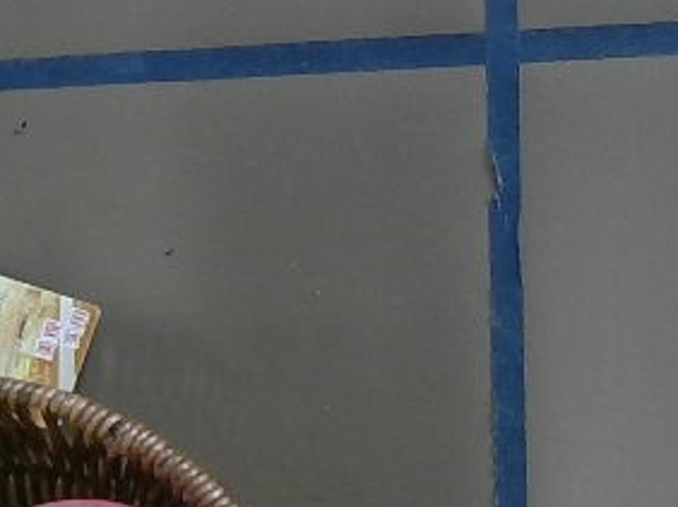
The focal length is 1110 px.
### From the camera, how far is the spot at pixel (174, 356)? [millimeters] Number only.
368

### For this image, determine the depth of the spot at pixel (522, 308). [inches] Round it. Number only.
13

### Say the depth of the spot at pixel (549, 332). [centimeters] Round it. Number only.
33

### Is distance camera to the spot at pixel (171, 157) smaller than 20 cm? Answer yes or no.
no

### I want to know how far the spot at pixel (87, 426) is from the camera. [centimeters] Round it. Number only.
33

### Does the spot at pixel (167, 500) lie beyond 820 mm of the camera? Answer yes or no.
no

